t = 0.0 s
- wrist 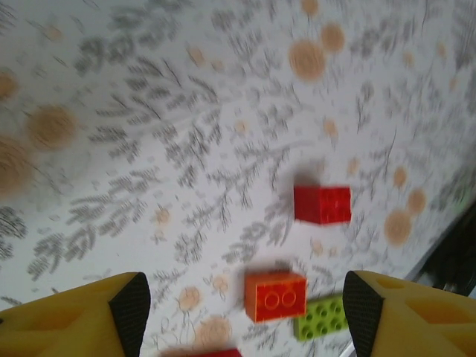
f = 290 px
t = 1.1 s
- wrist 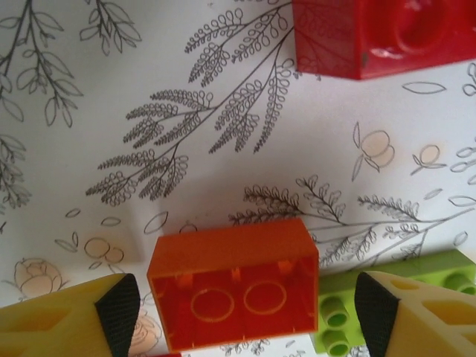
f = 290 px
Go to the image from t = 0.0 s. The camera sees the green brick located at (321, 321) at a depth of 26.5 centimeters.
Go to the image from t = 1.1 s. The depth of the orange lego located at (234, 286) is 8.5 centimeters.
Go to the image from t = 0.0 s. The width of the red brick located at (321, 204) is 3.0 centimeters.
